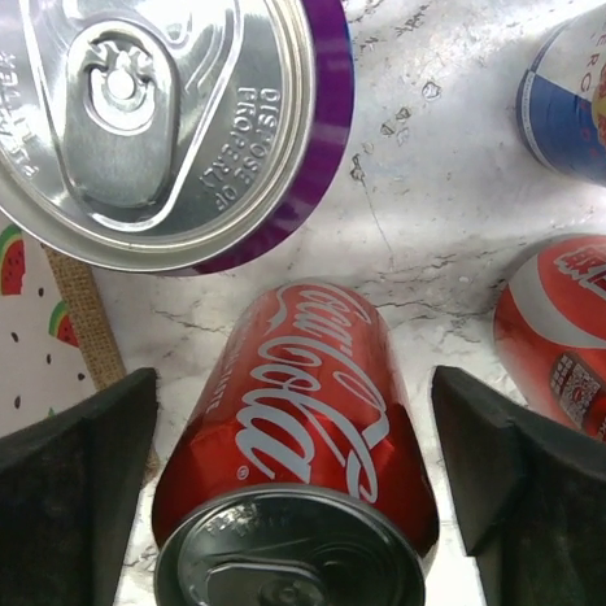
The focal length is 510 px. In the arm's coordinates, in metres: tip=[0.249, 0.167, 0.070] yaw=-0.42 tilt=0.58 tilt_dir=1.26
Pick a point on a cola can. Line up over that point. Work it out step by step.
Cola can: pixel (295, 511)
Where the gripper would land: (295, 376)
Offset right in the image ≈ 0.005 m
Offset up in the image ≈ 0.000 m
Image right, in the arm's axes = (cos(yaw), sin(yaw)) = (cos(-0.42), sin(-0.42)) = (0.913, -0.408)
Image up, in the arm's axes = (-sin(yaw), cos(yaw)) = (0.408, 0.913)
Move = offset right × image right + offset up × image up = 0.005 × (0.913, -0.408) + 0.000 × (0.408, 0.913) = (0.005, -0.002) m
Goal = tip + move = (0.249, 0.167) + (0.005, -0.002) = (0.254, 0.165) m
Distance to move = √(0.005² + (-0.002)²) = 0.005 m
Lined up before moving (within 0.02 m)? 0.005 < 0.02, so yes
